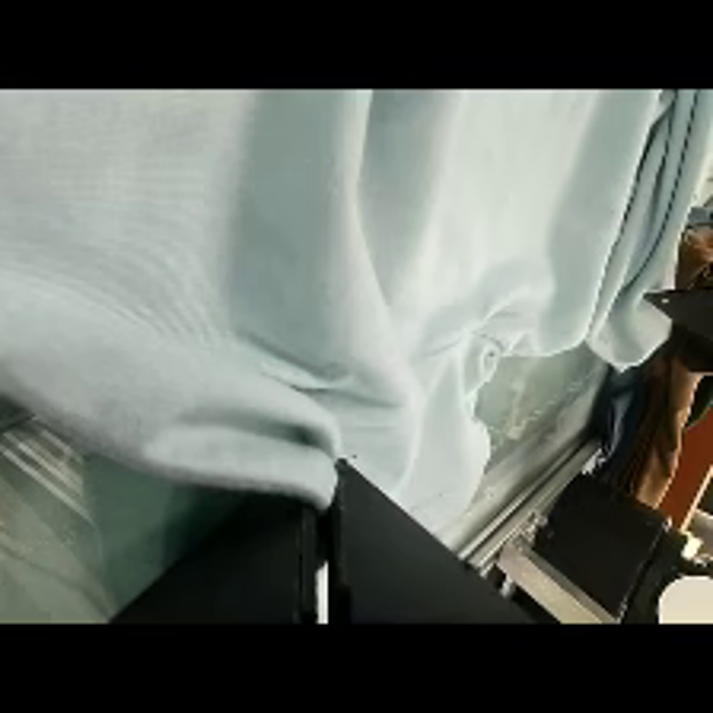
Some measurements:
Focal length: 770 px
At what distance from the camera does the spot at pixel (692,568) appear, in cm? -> 50.5 cm.
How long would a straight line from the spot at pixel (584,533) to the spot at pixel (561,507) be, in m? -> 0.027 m.
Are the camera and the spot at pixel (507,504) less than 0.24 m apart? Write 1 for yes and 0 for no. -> 0
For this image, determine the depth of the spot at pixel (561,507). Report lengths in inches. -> 22.0 in.
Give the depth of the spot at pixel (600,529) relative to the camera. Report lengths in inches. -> 21.2 in.
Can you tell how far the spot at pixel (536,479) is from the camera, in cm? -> 53.4 cm.
